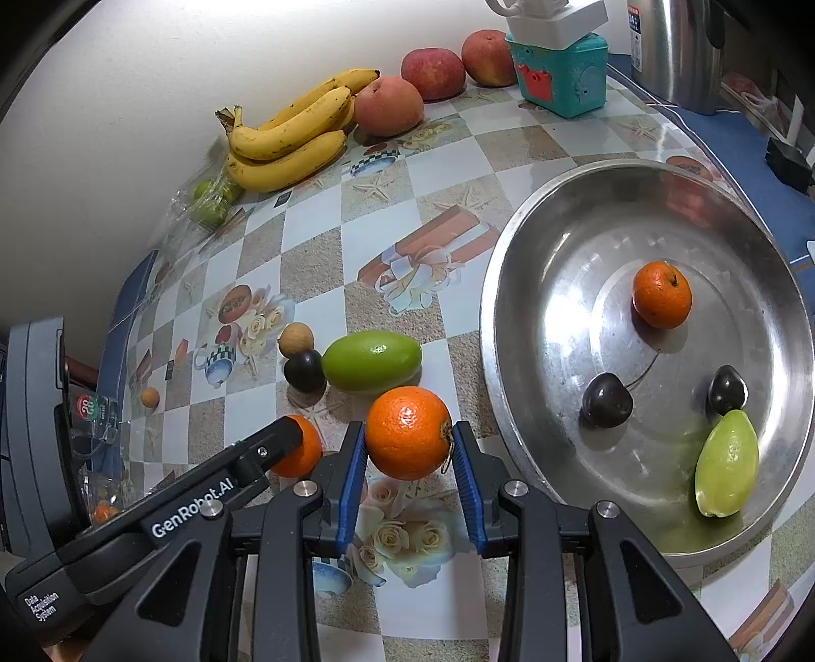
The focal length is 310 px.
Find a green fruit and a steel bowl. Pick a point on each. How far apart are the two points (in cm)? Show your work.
Green fruit: pixel (366, 361), depth ≈ 16.6 cm
Steel bowl: pixel (559, 318), depth ≈ 16.3 cm
Gap in the image plane ≈ 11.1 cm
Depth gap = 16.6 − 16.3 = 0.3 cm
Distance = √(gap in the image plane² + depth gap²) = √(11.1² + 0.3²) = 11.1 cm
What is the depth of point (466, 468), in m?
0.09
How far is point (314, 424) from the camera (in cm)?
20.3
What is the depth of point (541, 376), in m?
0.15
